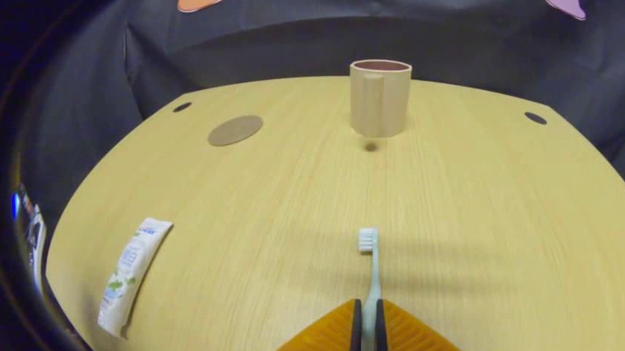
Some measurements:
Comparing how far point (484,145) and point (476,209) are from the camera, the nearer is point (476,209).
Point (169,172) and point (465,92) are 613 millimetres apart.
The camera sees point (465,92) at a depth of 465 millimetres.
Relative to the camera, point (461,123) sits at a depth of 344 millimetres.
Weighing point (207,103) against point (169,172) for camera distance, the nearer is point (169,172).
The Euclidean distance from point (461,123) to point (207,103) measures 571 millimetres.
